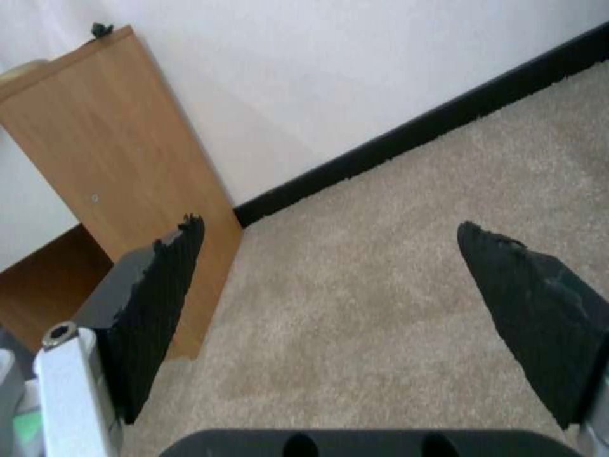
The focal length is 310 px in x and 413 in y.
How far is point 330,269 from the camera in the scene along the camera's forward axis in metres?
0.573

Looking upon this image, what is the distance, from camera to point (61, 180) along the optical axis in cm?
46.2

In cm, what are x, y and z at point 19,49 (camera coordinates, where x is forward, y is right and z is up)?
(69.5, -64.2, 30.5)

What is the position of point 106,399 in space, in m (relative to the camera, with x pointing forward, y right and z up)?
(0.070, -0.045, -0.029)

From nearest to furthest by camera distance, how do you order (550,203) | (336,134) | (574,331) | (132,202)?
(574,331) < (550,203) < (132,202) < (336,134)

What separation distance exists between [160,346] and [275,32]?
61.4cm

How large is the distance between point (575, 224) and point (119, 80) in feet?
2.484

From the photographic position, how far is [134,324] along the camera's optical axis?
7.9 centimetres

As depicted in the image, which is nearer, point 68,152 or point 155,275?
point 155,275

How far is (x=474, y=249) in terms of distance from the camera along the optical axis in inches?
4.24

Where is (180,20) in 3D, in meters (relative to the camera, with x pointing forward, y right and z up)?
(0.626, -0.254, 0.319)

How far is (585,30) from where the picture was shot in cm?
54.0

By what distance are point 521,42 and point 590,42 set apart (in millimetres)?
108

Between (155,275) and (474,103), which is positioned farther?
(474,103)

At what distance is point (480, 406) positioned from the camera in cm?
32.2

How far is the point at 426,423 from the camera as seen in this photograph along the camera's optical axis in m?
0.338

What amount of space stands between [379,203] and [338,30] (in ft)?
0.869

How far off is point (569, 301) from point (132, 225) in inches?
23.77

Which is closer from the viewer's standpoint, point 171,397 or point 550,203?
point 550,203

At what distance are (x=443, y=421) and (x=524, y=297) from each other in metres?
0.294

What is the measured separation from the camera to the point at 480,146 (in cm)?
57.6

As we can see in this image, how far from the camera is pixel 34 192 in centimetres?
46.2

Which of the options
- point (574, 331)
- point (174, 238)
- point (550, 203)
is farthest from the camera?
point (550, 203)
